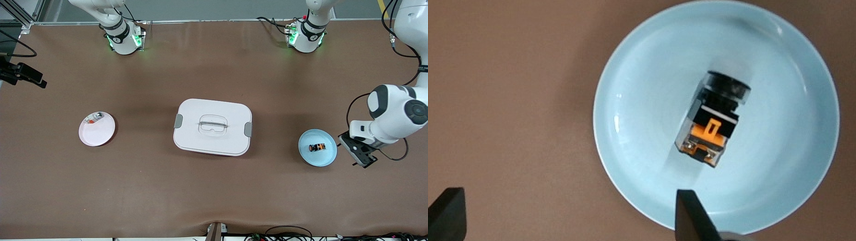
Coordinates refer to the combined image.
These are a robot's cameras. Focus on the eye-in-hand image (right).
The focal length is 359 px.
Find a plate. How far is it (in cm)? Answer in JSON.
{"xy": [646, 98], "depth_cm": 29.1}
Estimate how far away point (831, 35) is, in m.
0.280
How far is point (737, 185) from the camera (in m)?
0.287
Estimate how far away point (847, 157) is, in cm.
28.1
